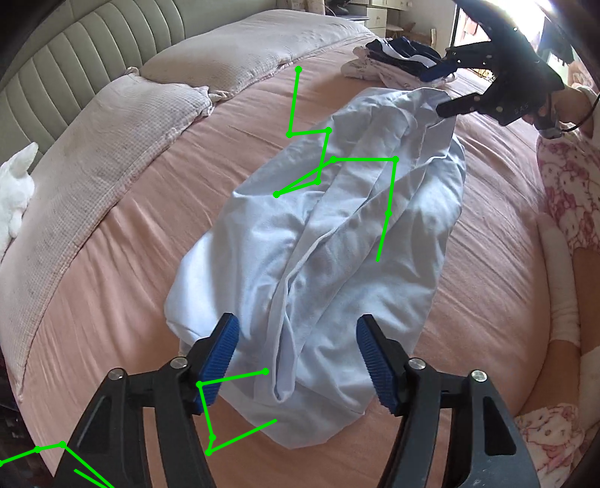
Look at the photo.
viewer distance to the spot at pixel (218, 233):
16.1 cm
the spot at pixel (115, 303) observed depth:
18.9 cm
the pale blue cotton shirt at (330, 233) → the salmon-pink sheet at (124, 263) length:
22.5 cm
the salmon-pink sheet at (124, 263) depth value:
20.9 cm
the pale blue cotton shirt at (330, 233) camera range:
15.3 cm
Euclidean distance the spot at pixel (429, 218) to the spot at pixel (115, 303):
31.2 cm
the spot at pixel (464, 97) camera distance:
13.5 cm
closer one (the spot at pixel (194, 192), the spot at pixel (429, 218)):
the spot at pixel (429, 218)
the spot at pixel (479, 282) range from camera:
16.6 cm
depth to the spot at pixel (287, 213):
16.6 cm
